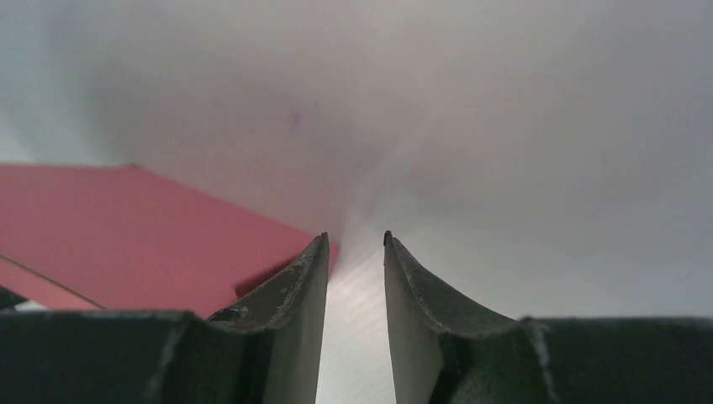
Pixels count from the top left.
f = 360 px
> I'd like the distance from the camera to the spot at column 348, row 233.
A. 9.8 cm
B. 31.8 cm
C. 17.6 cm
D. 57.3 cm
C
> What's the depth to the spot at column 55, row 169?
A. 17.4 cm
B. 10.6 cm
A
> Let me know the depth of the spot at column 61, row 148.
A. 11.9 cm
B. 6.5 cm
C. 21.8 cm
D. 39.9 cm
C
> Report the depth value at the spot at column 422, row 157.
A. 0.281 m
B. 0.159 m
B
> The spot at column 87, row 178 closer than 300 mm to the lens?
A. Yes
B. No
A
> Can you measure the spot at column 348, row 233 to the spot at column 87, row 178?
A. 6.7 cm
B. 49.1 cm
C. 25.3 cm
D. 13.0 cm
D
